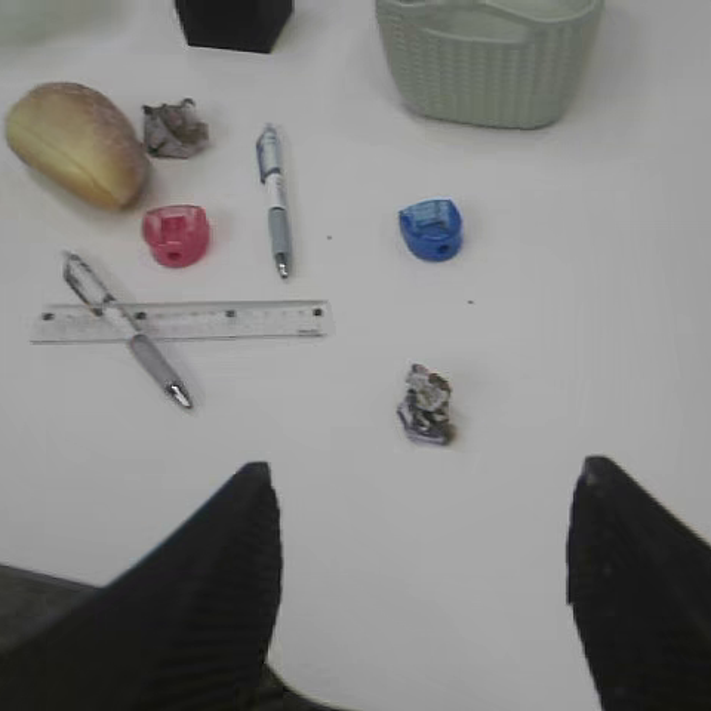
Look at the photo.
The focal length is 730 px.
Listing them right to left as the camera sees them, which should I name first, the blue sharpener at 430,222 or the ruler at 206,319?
The blue sharpener
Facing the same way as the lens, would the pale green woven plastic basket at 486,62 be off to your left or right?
Right
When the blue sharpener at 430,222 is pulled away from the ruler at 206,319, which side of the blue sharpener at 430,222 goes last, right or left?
Left
